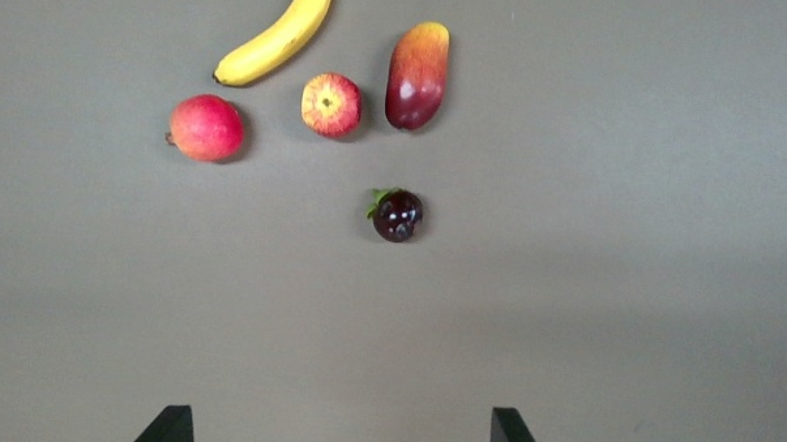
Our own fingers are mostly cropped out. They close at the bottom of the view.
Is the separation between the apple at (330, 107) and the tool tip below 20 centimeters?
=> nope
